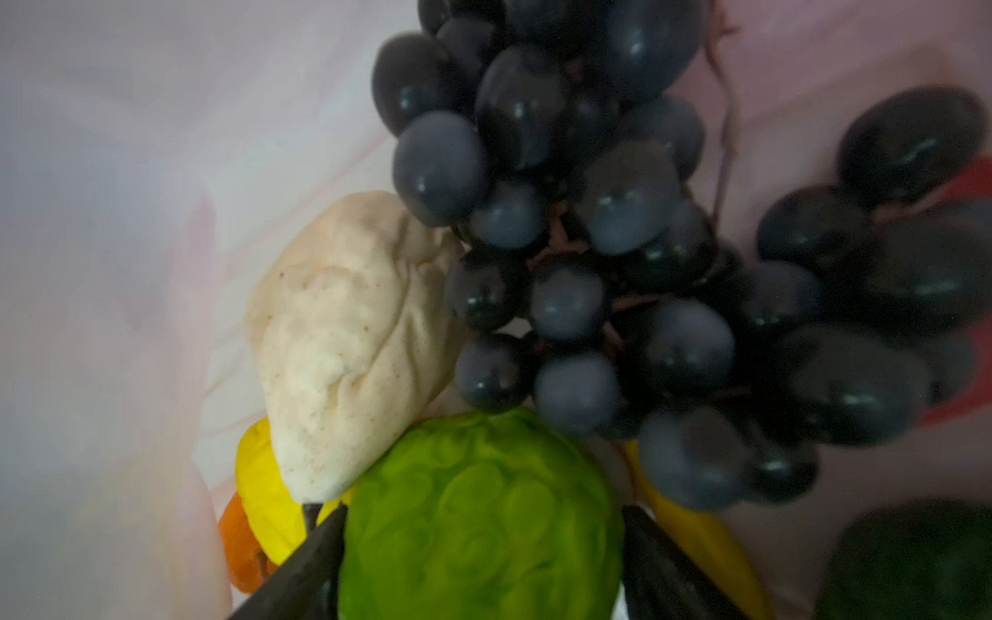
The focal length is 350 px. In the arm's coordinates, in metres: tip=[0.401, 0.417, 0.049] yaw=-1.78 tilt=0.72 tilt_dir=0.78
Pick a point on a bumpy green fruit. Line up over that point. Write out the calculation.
Bumpy green fruit: pixel (471, 471)
Going straight down, the gripper lands at: (489, 522)
Gap right in the picture ≈ 0.005 m (measured in the arm's xy plane; from this camera angle, the point appears left of the landing spot)
Gap up in the picture ≈ 0.020 m
Picture right, in the arm's axes = (cos(yaw), sin(yaw)) = (cos(-1.78), sin(-1.78)) = (-0.208, -0.978)
Picture up, in the arm's axes = (-sin(yaw), cos(yaw)) = (0.978, -0.208)
Move = gap right · picture right + gap up · picture up = 0.005 · (-0.208, -0.978) + 0.020 · (0.978, -0.208) = (0.019, -0.009) m
Goal = tip + move = (0.401, 0.417) + (0.019, -0.009) = (0.420, 0.408) m
Distance to move = √(0.019² + (-0.009)²) = 0.021 m
Already lined up (within 0.02 m)? 0.021 ≥ 0.02, so no
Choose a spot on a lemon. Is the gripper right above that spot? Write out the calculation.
Lemon: pixel (262, 494)
Going straight down, the gripper lands at: (489, 522)
Gap right in the picture ≈ -0.081 m
Gap up in the picture ≈ -0.010 m (measured in the arm's xy plane; from this camera angle, the point appears above the landing spot)
Picture right, in the arm's axes = (cos(yaw), sin(yaw)) = (cos(-1.78), sin(-1.78)) = (-0.208, -0.978)
Picture up, in the arm's axes = (-sin(yaw), cos(yaw)) = (0.978, -0.208)
Move = gap right · picture right + gap up · picture up = -0.081 · (-0.208, -0.978) + (-0.010) · (0.978, -0.208) = (0.007, 0.081) m
Goal = tip + move = (0.401, 0.417) + (0.007, 0.081) = (0.408, 0.498) m
Distance to move = √(0.007² + 0.081²) = 0.081 m
Lined up (within 0.02 m)? 0.081 ≥ 0.02, so no
